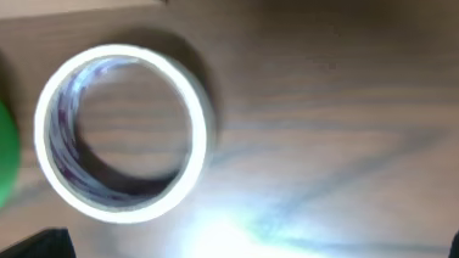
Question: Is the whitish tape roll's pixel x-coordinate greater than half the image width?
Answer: No.

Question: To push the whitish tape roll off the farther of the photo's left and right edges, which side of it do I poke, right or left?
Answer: Left.

